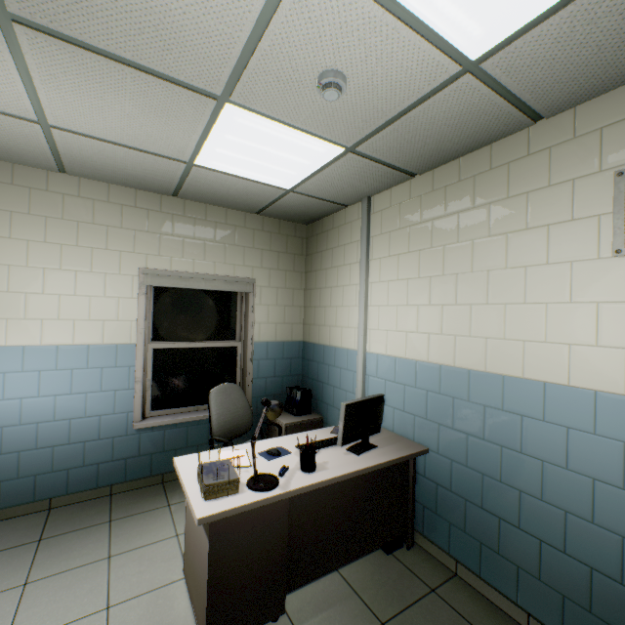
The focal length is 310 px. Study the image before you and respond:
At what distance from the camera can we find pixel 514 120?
6.71ft

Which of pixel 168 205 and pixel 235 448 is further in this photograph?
pixel 168 205

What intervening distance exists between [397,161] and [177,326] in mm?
3033

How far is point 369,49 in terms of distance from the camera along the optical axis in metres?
1.54

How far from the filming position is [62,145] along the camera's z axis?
253cm

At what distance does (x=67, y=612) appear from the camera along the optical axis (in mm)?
2021

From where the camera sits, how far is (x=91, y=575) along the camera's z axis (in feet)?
7.57

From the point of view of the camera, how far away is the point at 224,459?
2133 millimetres

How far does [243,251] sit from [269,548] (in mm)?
3183

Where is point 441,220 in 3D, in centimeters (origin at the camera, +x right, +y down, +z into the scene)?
(110, -79, 266)

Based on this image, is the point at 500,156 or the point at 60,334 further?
the point at 60,334

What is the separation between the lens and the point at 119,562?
2.44 m

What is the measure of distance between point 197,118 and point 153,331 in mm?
2461

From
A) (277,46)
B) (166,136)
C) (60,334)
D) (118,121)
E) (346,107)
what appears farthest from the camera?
(60,334)

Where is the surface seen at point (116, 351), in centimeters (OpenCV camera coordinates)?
(-210, 41, 335)

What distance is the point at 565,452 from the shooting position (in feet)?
6.17

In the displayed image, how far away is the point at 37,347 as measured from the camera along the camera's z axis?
301 cm

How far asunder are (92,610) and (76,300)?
100 inches

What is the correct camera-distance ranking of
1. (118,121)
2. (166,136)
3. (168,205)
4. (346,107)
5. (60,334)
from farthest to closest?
(168,205) > (60,334) > (166,136) > (118,121) > (346,107)

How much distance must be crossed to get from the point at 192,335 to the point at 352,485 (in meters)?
2.61

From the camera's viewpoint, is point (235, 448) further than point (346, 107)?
Yes

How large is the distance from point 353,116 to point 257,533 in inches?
107

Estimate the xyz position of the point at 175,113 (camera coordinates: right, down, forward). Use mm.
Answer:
(-916, -1327, 2086)
